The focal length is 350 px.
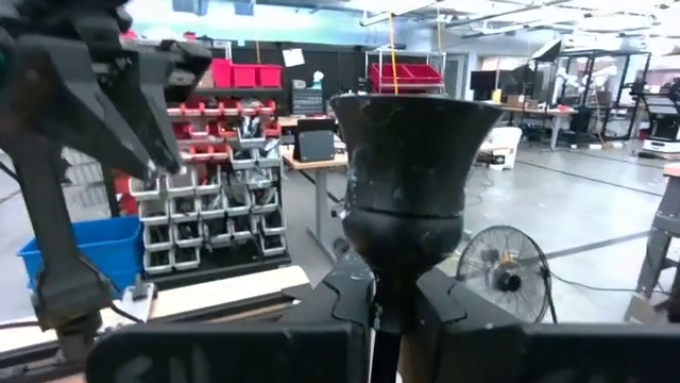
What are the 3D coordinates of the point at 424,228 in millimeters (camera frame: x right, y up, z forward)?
(19, -8, 77)

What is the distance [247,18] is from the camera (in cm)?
462.1

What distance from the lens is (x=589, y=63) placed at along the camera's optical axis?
17.963 feet

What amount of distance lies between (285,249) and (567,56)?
575.0cm

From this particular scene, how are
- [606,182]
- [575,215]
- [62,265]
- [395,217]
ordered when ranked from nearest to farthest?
[395,217] < [62,265] < [575,215] < [606,182]

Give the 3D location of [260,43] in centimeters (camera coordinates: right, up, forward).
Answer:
(-110.8, 205.8, 469.8)

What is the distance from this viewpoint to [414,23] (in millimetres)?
5574

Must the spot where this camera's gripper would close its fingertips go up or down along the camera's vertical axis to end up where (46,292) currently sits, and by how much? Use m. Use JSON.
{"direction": "down", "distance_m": 0.114}

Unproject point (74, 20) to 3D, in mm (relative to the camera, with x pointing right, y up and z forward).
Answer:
(-149, 96, 190)

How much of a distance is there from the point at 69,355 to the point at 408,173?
2.126ft

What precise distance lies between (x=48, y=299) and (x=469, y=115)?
596 mm

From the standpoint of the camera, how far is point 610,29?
17.505 feet

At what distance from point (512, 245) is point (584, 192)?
3.191 metres

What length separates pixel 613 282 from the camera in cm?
229.4

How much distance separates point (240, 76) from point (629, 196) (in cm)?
444.8

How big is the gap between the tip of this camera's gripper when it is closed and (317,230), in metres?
2.680

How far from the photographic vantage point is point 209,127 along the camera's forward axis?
2056 millimetres

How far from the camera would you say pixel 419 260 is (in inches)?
3.06

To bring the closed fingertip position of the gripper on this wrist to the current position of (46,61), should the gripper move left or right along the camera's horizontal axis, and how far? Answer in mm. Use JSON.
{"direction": "left", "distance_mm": 154}

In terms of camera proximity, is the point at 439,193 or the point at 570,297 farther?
the point at 570,297

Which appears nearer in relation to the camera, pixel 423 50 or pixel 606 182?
pixel 606 182

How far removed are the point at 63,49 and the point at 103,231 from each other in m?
2.422

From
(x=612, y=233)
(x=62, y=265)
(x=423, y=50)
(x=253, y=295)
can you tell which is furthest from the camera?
(x=423, y=50)

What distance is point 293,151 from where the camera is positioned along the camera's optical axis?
229.1cm

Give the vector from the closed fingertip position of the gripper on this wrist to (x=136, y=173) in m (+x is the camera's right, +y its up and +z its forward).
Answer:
(-0.123, 0.029, 0.078)

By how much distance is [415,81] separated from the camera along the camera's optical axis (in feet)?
16.904

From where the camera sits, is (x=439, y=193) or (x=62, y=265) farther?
(x=62, y=265)
